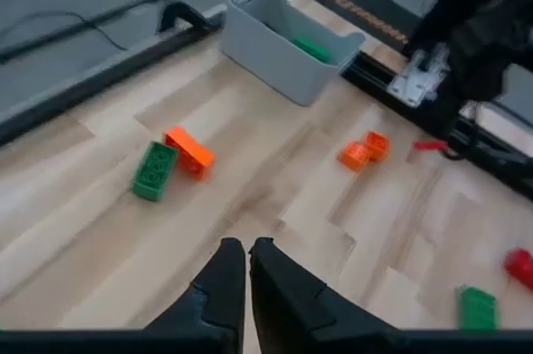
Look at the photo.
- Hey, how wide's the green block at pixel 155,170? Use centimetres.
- about 3 centimetres
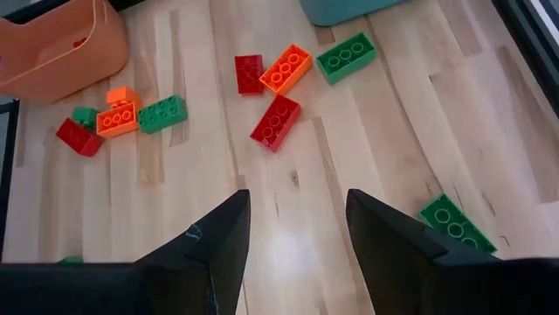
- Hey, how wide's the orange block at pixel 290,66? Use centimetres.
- about 4 centimetres
